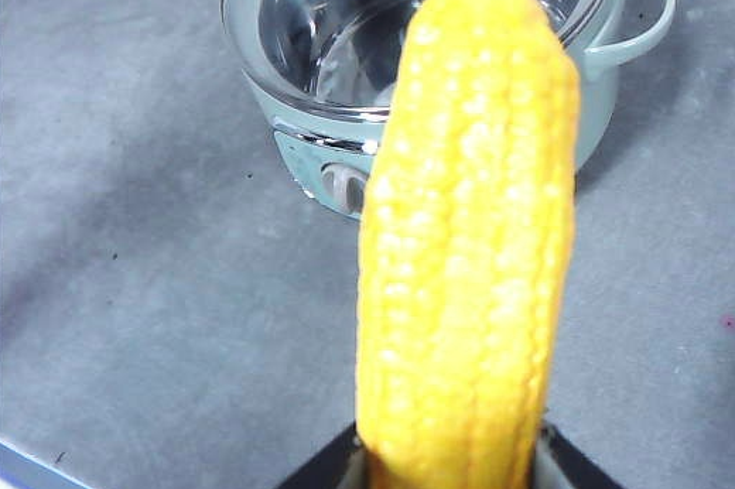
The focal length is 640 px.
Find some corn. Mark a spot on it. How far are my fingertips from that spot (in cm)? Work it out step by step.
Where the fingertips would meet: pixel (456, 437), depth: about 13.4 cm
Corn: pixel (468, 207), depth: about 10.6 cm
Ahead = object depth - fingertip depth = 10.6 - 13.4 = -2.8 cm
Right of the fingertips: about 0.2 cm
Down from the fingertips: about -4.4 cm
Straight-line distance = sqrt(ahead^2 + right^2 + down^2) = sqrt((-2.8)^2 + 0.2^2 + (-4.4)^2) = 5.2 cm
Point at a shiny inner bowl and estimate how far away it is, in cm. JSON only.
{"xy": [318, 41], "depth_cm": 46.6}
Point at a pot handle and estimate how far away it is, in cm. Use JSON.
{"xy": [607, 55], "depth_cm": 35.2}
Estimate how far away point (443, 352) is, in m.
0.109
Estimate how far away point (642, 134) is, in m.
0.467
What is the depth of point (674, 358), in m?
0.393
